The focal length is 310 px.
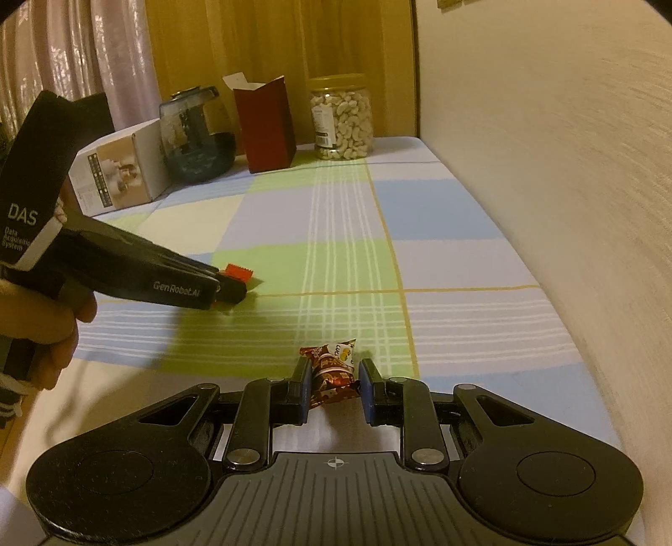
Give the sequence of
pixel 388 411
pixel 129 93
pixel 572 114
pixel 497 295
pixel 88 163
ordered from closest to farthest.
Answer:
pixel 388 411 → pixel 572 114 → pixel 497 295 → pixel 88 163 → pixel 129 93

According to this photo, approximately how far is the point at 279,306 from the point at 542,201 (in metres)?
0.231

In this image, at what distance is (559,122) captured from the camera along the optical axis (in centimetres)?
16.1

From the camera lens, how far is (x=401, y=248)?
0.276 meters

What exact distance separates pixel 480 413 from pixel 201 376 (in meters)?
0.177

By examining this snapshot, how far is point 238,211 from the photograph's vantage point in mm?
376

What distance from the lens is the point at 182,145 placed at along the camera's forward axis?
444 millimetres

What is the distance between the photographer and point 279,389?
9.6 cm

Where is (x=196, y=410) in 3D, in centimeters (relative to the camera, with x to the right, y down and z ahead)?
(-3.6, 3.2, 7.3)

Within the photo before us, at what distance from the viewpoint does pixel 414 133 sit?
560 millimetres

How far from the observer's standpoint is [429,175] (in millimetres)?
403

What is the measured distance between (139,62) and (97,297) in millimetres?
1502

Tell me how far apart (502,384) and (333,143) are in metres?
0.426

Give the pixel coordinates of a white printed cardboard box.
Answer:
(120, 170)

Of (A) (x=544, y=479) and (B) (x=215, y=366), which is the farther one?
(B) (x=215, y=366)

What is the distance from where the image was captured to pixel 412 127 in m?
0.551

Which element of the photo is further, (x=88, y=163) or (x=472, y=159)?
(x=88, y=163)

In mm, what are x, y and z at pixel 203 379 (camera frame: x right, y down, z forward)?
(-86, 59, 189)
